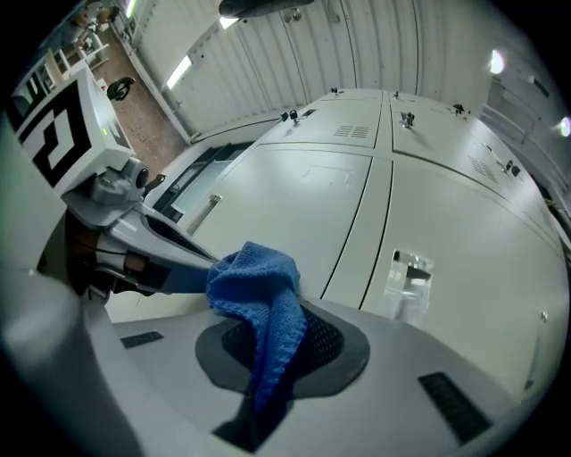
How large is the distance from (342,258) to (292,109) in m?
2.49

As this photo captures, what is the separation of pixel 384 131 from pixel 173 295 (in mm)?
467

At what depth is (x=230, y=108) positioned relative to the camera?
7.045 ft

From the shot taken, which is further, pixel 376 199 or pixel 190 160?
pixel 190 160

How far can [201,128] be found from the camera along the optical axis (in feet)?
9.56

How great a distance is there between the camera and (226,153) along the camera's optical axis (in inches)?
104.95

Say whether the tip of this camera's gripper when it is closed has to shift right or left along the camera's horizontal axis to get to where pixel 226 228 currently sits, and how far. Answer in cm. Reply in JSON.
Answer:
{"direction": "left", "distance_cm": 7.6}

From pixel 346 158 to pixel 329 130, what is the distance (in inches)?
4.98

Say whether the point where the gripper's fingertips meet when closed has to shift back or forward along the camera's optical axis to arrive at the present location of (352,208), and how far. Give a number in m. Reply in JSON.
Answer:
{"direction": "forward", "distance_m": 0.030}

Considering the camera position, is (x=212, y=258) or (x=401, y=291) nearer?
(x=401, y=291)

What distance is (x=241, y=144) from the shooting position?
2546 millimetres

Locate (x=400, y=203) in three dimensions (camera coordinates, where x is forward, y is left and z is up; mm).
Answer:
(122, -125, 26)

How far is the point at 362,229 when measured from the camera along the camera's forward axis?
122 mm

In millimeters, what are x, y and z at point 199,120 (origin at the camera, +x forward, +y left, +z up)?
(2694, 2346, 2887)

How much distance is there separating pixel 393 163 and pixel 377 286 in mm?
173

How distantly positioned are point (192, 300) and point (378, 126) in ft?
1.50

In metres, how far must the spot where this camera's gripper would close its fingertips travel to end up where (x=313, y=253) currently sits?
0.05

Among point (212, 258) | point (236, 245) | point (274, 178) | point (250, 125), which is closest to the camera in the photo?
point (212, 258)

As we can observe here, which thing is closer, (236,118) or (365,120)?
(365,120)

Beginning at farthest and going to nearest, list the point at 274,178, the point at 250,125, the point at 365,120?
the point at 250,125, the point at 365,120, the point at 274,178

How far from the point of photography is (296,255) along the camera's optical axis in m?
0.13

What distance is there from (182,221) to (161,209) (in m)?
3.39

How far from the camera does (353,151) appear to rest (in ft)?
0.62

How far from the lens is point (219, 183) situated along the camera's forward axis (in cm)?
25.2

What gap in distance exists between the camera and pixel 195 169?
267.6cm

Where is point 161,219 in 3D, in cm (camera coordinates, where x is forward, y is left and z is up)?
(10.4, 12.1, 0.8)

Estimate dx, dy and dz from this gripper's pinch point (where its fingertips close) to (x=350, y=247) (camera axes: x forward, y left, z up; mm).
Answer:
(10, -66, 35)
